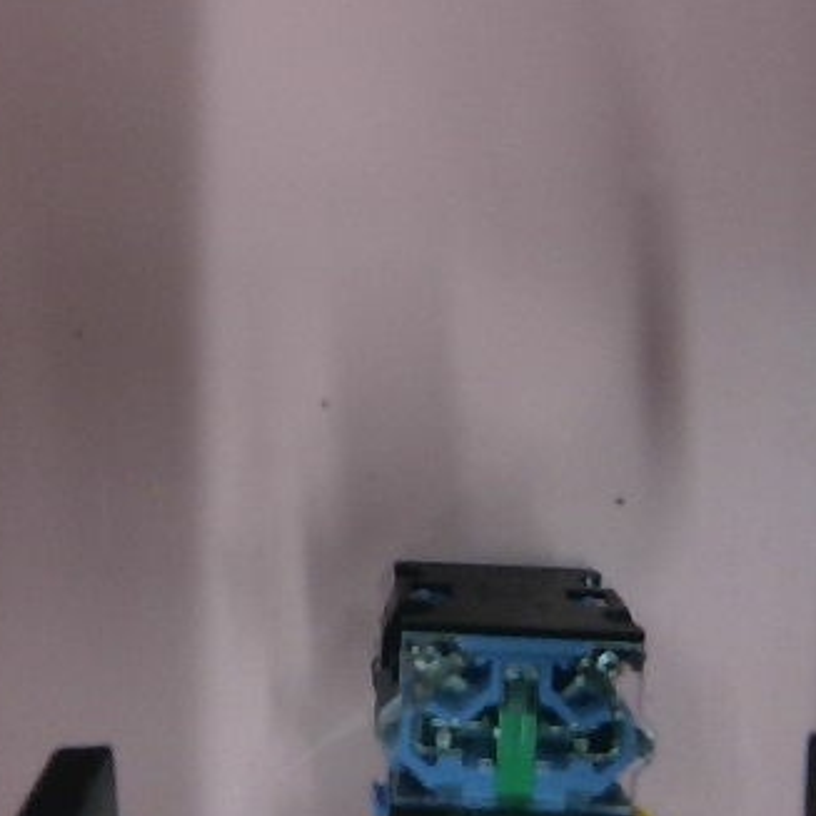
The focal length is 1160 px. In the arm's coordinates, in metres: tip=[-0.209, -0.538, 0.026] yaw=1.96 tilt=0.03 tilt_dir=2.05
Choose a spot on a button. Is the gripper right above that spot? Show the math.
Button: pixel (515, 734)
Spot straight below the gripper: (453, 768)
Error right in the picture ≈ 0.008 m
Error up in the picture ≈ 0.009 m
Picture right, in the arm's axes = (cos(yaw), sin(yaw)) = (cos(1.96), sin(1.96)) = (-0.379, 0.925)
Picture up, in the arm's axes = (-sin(yaw), cos(yaw)) = (-0.925, -0.379)
Move = error right × picture right + error up × picture up = 0.008 × (-0.379, 0.925) + 0.009 × (-0.925, -0.379) = (-0.011, 0.004) m
New position = tip + move = (-0.209, -0.538) + (-0.011, 0.004) = (-0.220, -0.534) m
Length of the move = √((-0.011)² + 0.004²) = 0.012 m
Lined up (within 0.02 m)? 0.012 < 0.02, so yes
